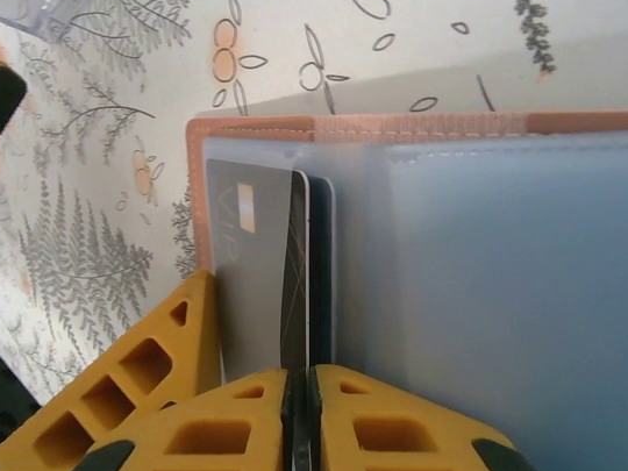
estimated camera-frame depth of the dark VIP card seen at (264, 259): 112 mm.
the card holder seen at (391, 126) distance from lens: 92 mm.
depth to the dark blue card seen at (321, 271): 101 mm.
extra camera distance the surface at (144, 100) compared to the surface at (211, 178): 25 mm.
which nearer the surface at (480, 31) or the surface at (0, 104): The surface at (480, 31).
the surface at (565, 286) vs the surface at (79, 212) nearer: The surface at (565, 286).
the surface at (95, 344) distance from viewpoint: 227 mm.
